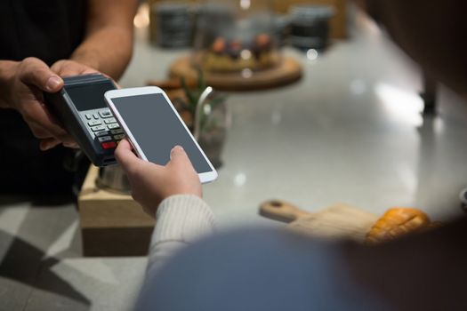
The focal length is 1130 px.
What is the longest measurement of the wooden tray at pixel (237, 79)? 0.29 meters
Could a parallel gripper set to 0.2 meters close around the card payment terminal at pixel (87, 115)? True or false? true
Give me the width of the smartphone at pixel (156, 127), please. 0.07 meters
